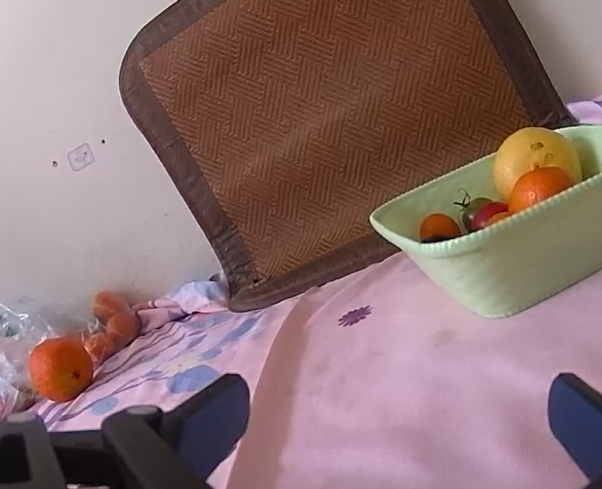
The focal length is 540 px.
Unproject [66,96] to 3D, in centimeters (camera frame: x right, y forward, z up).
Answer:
(-28.5, 59.9, 17.2)

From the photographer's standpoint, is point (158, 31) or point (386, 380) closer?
point (386, 380)

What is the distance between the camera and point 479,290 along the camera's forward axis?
0.878 ft

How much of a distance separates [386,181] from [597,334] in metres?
0.346

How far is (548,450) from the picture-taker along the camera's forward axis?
0.567ft

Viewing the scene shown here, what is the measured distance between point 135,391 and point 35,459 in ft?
1.275

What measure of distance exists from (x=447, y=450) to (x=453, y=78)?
1.280 feet

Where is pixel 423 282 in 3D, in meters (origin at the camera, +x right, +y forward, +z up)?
(0.085, 0.375, -0.027)

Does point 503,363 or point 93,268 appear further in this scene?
point 93,268

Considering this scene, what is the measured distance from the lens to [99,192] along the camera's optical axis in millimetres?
630

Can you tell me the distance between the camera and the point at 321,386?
0.301 metres

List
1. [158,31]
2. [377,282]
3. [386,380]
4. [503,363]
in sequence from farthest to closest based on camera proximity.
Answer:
[158,31]
[377,282]
[386,380]
[503,363]

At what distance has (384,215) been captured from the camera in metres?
0.395

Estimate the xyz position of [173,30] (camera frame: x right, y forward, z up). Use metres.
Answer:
(-0.140, 0.541, 0.223)

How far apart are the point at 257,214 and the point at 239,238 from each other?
0.036 m

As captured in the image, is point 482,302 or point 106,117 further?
point 106,117

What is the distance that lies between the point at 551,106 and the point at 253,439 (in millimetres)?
415

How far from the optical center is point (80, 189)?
63.4cm

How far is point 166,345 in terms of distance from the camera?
538mm

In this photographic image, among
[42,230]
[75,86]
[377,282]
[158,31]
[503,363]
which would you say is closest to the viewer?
[503,363]

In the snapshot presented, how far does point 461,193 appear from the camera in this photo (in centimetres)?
40.5

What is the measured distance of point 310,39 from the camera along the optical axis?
518mm

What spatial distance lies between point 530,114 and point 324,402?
1.195 ft
